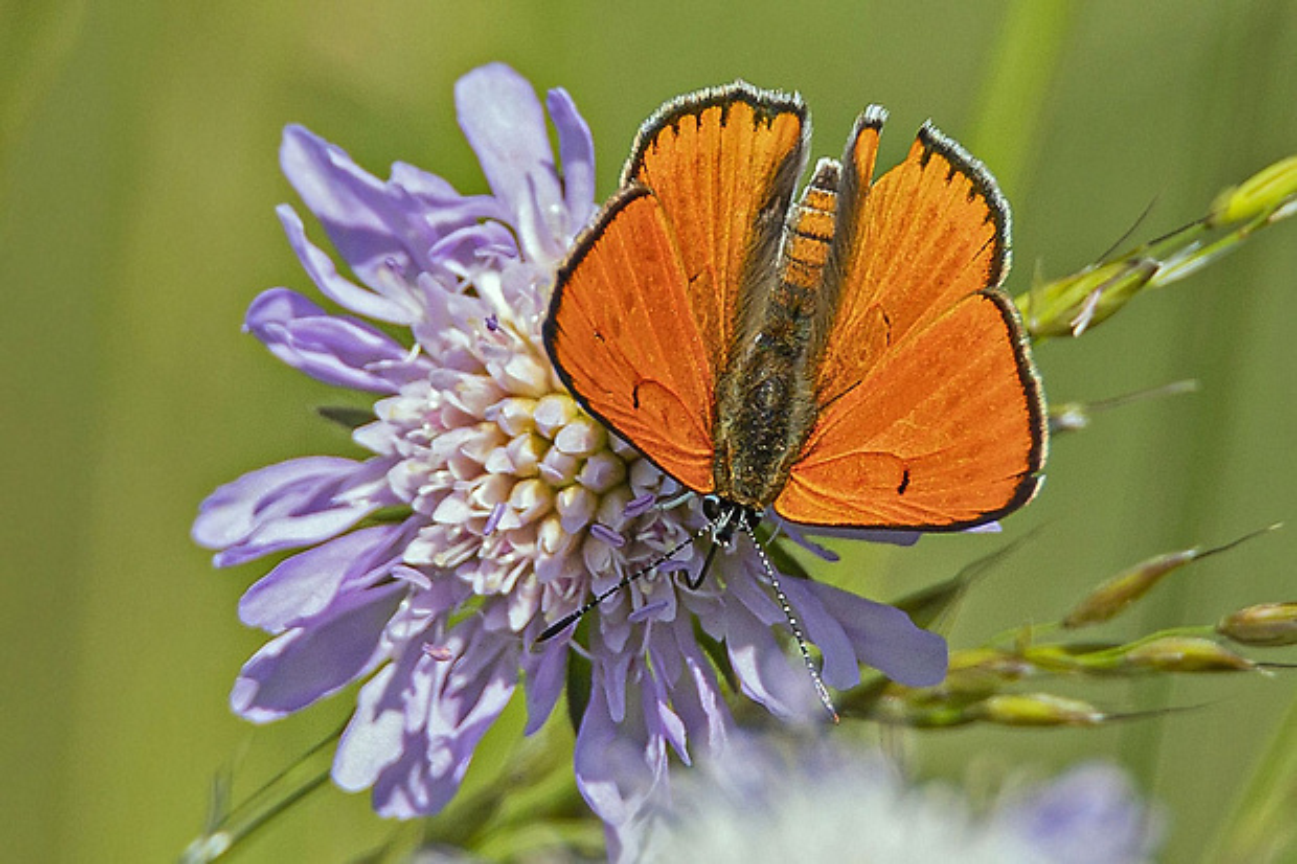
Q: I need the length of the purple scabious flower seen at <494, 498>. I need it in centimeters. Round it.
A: 4 cm, roughly.
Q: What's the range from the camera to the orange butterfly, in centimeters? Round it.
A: 11 cm or so.
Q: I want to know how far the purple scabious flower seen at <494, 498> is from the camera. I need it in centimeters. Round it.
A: I'd say 11 cm.
